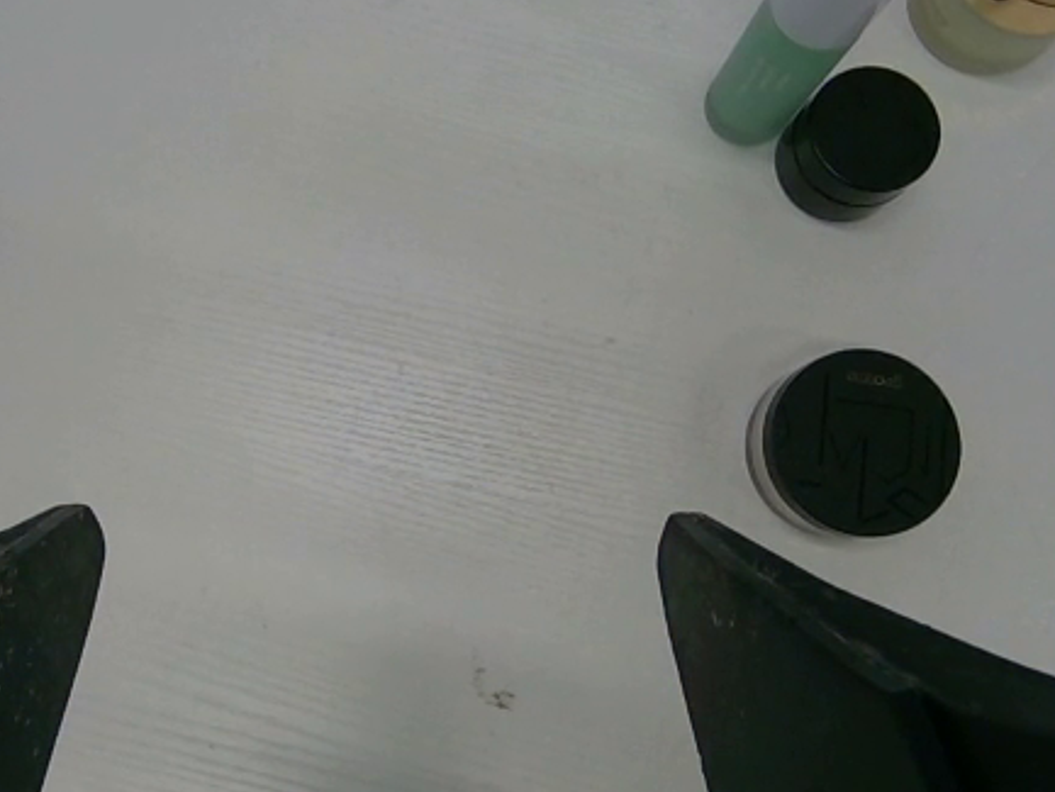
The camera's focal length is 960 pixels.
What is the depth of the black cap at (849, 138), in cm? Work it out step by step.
Actual size: about 4.2 cm
Edges: (811, 99), (900, 189)
Size in the image = sqrt((900 - 811)^2 + (189 - 99)^2) = 127 px
Depth = focal length * actual size / size in the image = 960 * 4.2 / 127 = 31.7 cm
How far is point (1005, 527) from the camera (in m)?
0.33
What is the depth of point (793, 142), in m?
0.33
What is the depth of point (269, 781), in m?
0.32
